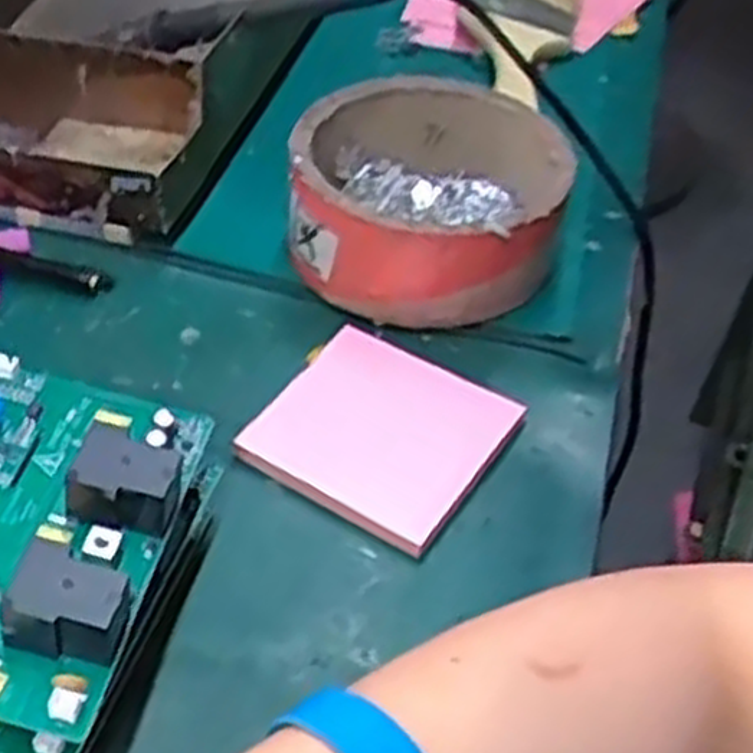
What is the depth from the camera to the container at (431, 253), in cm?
50.7
